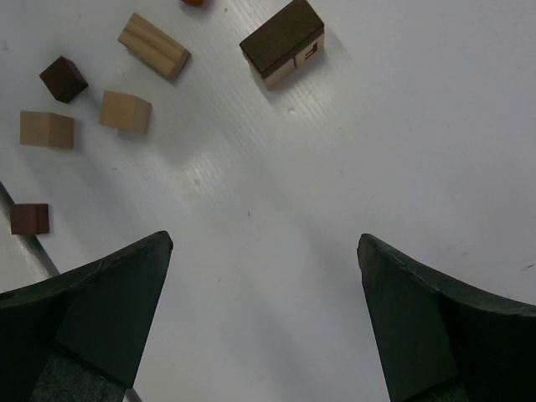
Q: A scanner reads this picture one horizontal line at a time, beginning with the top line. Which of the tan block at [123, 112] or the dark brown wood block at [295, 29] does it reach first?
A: the dark brown wood block
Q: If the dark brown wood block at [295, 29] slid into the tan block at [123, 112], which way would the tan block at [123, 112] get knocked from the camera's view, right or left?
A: left
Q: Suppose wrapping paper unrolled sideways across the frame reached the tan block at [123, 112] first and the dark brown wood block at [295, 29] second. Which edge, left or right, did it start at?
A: left
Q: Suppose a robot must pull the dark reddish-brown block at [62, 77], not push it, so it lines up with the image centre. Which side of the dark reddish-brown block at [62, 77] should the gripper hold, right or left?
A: right
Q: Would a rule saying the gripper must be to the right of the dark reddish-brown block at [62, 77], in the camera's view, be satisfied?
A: yes
